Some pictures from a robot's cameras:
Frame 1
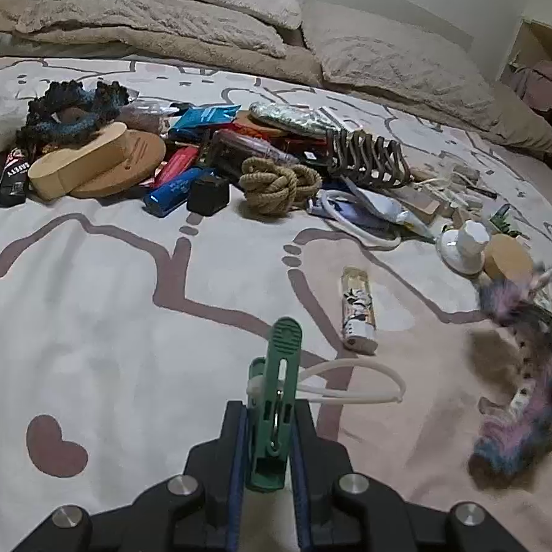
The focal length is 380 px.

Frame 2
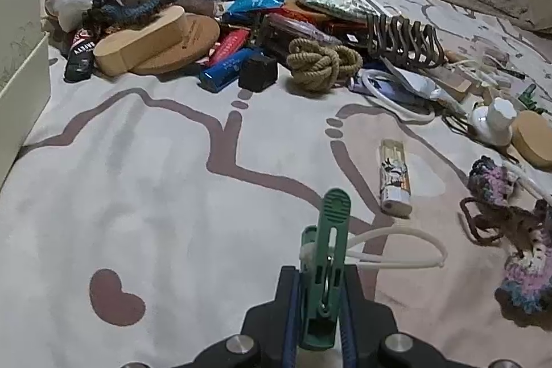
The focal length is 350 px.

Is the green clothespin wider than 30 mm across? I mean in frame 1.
no
